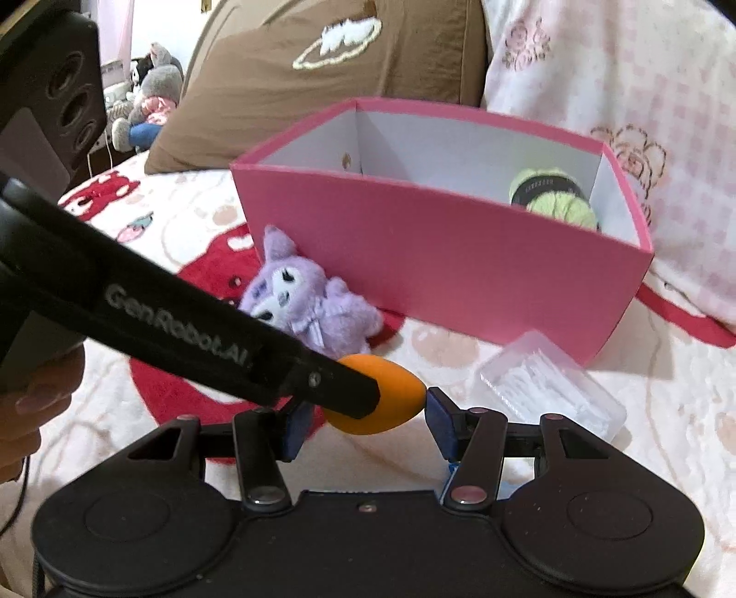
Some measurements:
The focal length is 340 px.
Looking at this photo, what's the depth of point (478, 344)?
The depth of point (478, 344) is 24 centimeters.

Let me check the distance from the brown pillow near (345, 69) to point (339, 252). Don't guess: give "not visible" if it isn't shown.
Measured point to point, the brown pillow near (345, 69) and point (339, 252) are 31 centimeters apart.

Give me the depth of the orange egg. Don't guess: give "not visible" if it isn't shown.
The distance from the camera to the orange egg comes out to 13 centimeters.

